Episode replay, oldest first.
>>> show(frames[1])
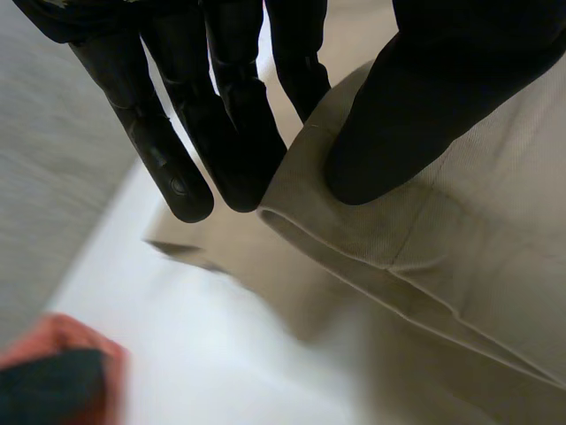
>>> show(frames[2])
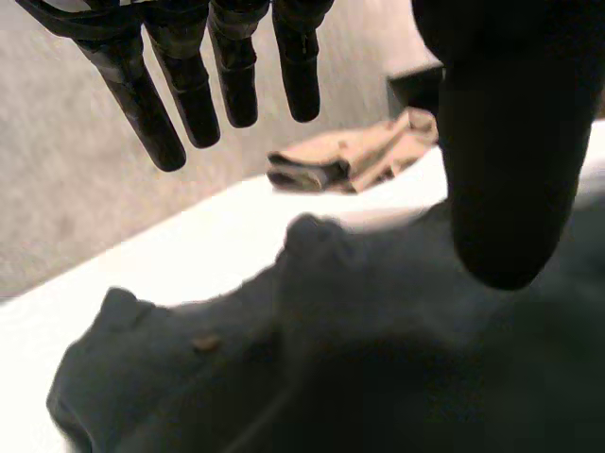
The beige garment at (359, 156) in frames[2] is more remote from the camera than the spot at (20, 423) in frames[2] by 27 cm.
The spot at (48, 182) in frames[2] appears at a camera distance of 61 cm.
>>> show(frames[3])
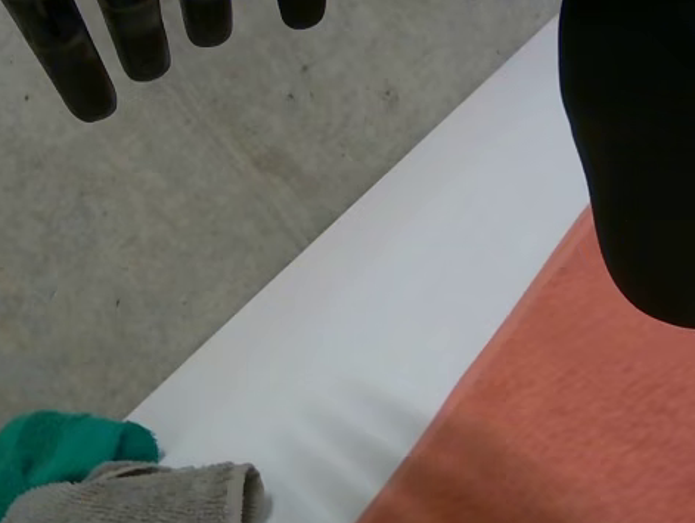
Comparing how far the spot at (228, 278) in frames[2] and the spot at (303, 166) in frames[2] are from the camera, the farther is the spot at (303, 166) in frames[2].
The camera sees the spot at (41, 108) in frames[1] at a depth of 59 cm.
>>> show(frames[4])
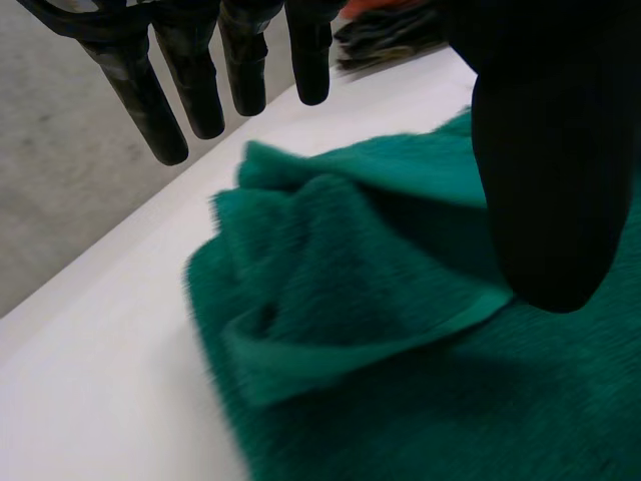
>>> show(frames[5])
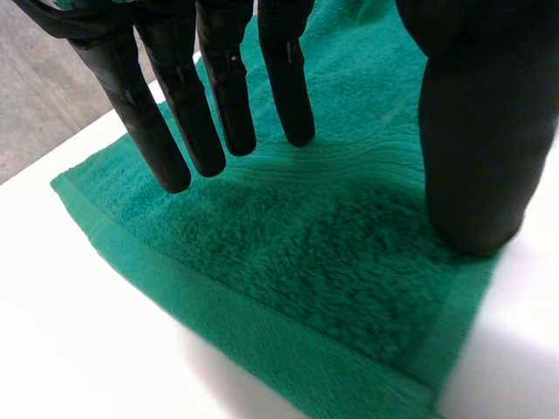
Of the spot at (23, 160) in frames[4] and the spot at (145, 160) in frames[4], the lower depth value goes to the spot at (23, 160) in frames[4].
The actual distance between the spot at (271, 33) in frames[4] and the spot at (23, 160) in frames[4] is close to 57 cm.
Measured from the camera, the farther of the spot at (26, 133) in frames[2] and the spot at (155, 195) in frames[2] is the spot at (155, 195) in frames[2].
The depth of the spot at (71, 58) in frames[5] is 62 cm.
